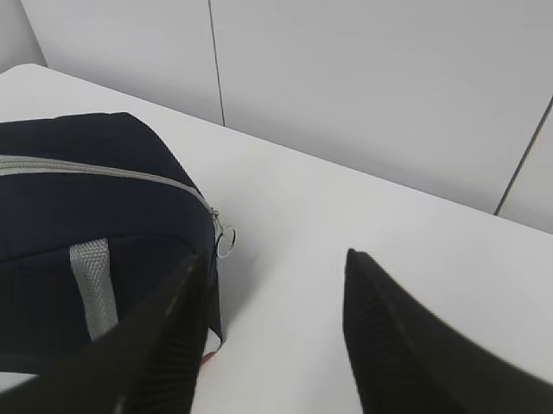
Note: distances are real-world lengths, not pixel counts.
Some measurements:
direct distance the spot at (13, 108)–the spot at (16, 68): 14.6 centimeters
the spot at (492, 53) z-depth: 40.7 centimeters
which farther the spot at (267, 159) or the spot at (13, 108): the spot at (13, 108)
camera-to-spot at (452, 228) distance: 48.1 centimeters
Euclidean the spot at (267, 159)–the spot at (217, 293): 23.6 centimeters
